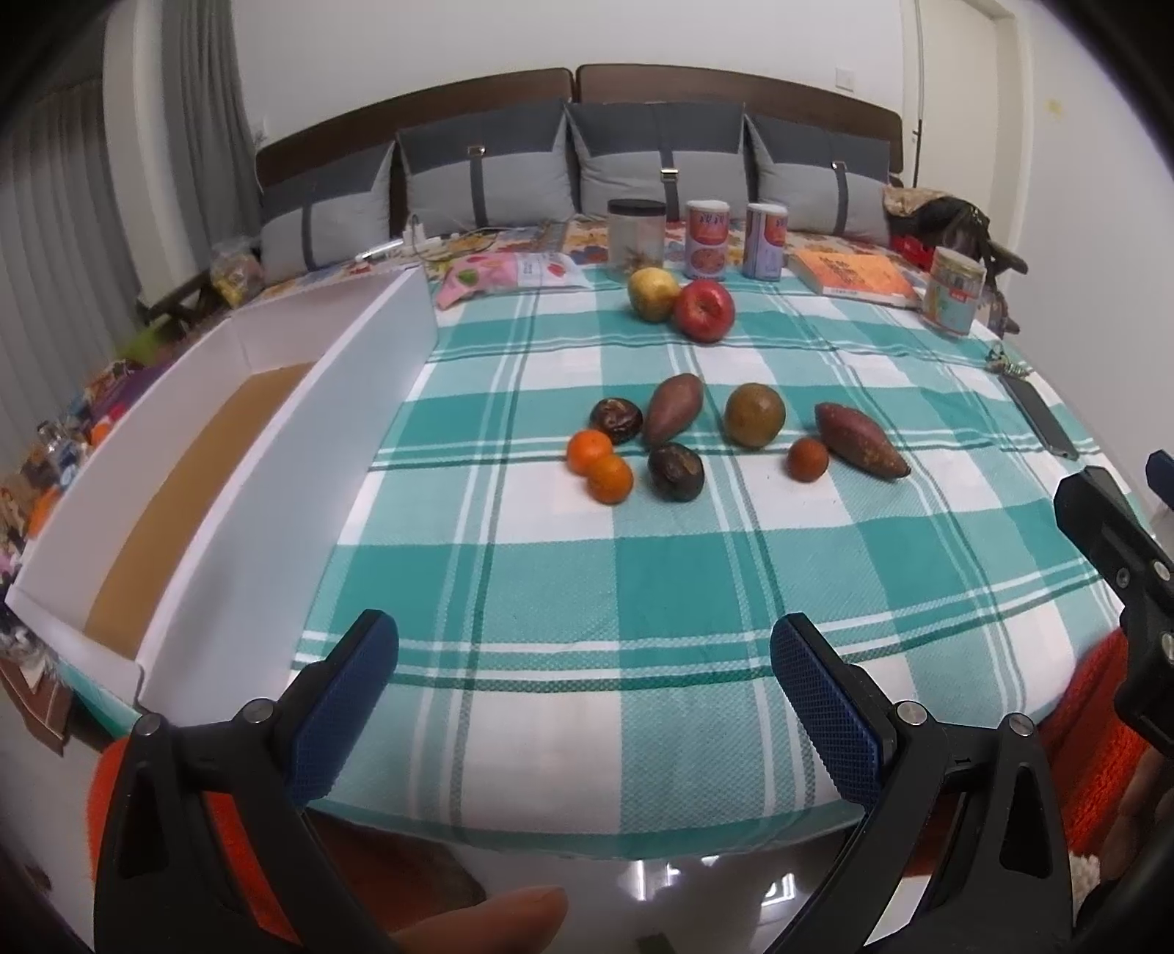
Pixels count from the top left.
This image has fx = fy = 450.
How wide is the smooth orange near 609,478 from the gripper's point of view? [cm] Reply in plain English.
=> The estimated width of the smooth orange near 609,478 is 3.1 cm.
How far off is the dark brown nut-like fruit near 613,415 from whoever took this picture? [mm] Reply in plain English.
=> The distance between the lens and the dark brown nut-like fruit near 613,415 is 343 mm.
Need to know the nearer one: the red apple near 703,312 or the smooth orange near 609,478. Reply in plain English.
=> Between the red apple near 703,312 and the smooth orange near 609,478, the one closer to the camera is the smooth orange.
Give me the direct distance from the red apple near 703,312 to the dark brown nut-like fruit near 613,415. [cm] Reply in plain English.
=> In the real scene, the red apple near 703,312 and the dark brown nut-like fruit near 613,415 are separated by 19.3 cm, point to point.
